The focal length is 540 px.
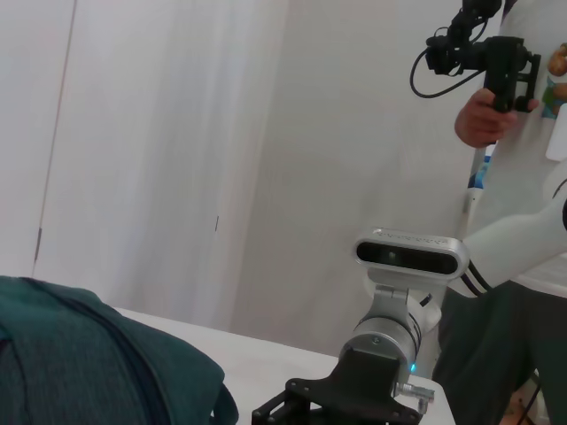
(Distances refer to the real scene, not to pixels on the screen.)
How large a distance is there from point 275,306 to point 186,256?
2.099 ft

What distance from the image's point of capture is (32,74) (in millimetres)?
630

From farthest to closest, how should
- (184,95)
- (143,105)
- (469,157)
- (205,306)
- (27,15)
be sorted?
(469,157)
(205,306)
(184,95)
(143,105)
(27,15)

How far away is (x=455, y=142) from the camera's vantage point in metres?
1.79

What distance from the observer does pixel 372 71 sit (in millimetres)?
1776

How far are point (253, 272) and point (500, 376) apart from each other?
0.91 meters

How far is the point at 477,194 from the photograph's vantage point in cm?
176.7

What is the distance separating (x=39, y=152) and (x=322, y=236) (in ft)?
4.05

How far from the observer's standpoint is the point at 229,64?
128.1 cm

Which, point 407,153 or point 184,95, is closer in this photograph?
point 184,95

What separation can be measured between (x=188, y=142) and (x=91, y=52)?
1.332ft

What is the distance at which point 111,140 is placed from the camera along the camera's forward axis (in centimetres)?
82.8

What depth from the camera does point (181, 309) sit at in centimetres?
130.1

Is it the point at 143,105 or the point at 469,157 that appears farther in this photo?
the point at 469,157

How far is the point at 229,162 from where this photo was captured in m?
1.42

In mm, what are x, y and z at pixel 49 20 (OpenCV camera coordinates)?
(-269, -228, 640)

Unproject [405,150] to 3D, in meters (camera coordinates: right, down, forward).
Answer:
(0.421, -0.215, 1.792)

